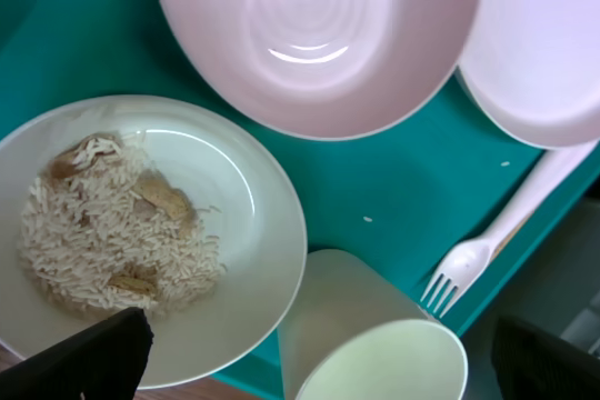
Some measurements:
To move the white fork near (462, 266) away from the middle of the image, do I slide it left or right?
right
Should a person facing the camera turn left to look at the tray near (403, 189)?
yes
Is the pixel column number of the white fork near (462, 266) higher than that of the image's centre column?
yes
